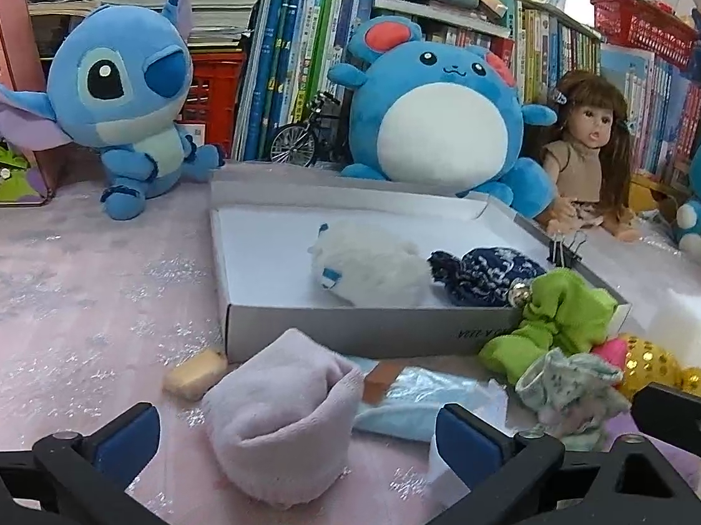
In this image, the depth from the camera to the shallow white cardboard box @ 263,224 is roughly 39 cm.
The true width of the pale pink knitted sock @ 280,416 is 6 cm.
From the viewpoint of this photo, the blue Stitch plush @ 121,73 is 31 cm away.
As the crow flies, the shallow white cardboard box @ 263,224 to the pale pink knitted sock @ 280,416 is 25 cm.
